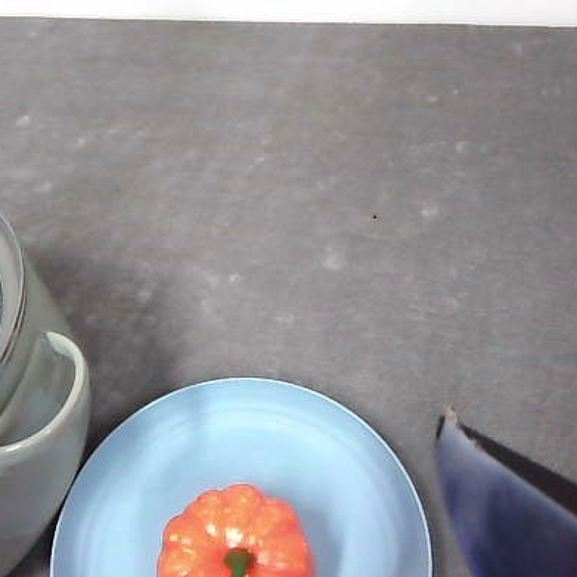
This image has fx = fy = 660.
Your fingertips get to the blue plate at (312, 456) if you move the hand 6 cm right, 16 cm down and 22 cm forward.
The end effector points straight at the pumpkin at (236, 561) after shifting 1 cm right and 15 cm down.
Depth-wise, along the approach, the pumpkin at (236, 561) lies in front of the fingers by 13 cm.
